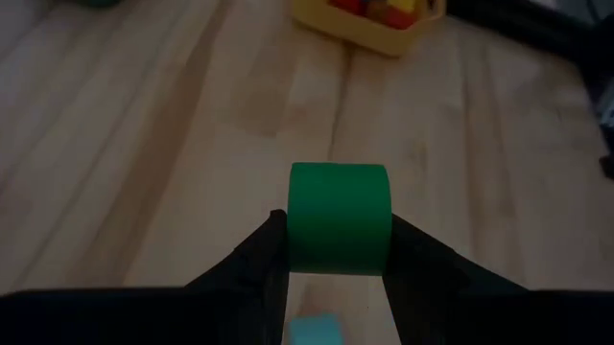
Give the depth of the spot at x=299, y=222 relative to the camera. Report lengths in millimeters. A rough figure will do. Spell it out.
Eighty-nine millimetres.
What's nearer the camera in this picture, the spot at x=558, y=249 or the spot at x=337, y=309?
The spot at x=337, y=309.
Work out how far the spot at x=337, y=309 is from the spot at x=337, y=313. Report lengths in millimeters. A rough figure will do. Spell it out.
Three millimetres.
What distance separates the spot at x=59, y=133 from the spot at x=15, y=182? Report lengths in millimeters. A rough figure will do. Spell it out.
Forty millimetres.
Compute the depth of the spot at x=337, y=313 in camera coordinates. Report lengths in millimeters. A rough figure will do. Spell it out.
Two hundred six millimetres.
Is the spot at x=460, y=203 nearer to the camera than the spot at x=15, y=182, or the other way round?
The spot at x=15, y=182.
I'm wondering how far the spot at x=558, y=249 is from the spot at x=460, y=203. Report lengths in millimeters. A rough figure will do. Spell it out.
One hundred one millimetres.
